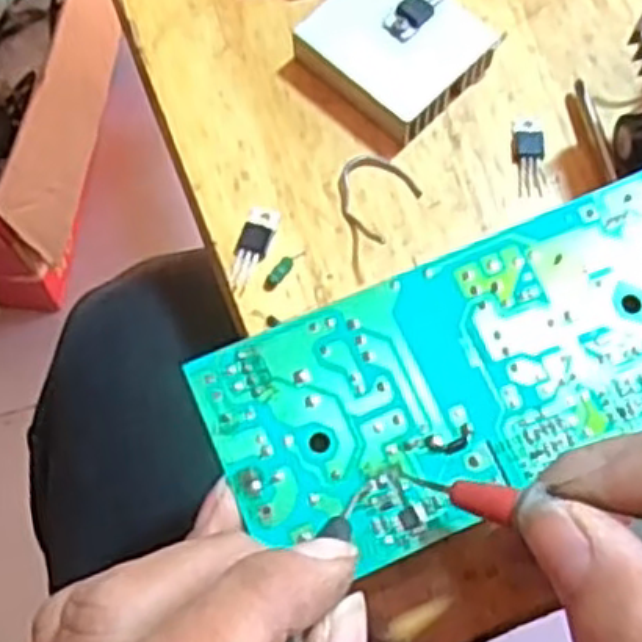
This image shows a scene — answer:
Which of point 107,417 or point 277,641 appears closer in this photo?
point 277,641

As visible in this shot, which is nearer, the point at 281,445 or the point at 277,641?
the point at 277,641

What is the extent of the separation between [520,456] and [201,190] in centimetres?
14.5

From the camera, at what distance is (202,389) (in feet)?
0.896

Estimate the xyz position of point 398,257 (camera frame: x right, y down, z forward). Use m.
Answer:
(0.026, -0.021, 0.329)

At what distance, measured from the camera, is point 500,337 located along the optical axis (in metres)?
0.273

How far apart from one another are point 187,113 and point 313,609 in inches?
7.96

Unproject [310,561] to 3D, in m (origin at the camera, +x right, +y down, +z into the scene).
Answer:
(-0.002, 0.050, 0.207)

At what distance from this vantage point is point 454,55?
335mm

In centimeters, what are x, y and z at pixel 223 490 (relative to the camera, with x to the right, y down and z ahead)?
(-2.5, 4.5, 26.4)

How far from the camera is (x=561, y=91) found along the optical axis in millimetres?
348

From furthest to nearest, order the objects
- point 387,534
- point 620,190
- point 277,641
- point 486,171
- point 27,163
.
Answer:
point 27,163 → point 486,171 → point 620,190 → point 387,534 → point 277,641

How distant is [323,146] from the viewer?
0.343 meters

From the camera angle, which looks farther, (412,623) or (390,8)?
(390,8)

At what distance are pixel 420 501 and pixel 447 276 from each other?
64 mm

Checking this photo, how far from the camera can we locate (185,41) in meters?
0.359

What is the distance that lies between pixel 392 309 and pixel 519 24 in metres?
0.143

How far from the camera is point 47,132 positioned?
771 millimetres

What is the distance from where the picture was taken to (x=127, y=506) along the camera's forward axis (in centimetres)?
34.8

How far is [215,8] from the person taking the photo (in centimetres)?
36.3

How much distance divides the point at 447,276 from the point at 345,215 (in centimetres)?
6.4

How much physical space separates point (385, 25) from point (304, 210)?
7.0 centimetres

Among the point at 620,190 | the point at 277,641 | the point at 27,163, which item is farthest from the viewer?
the point at 27,163
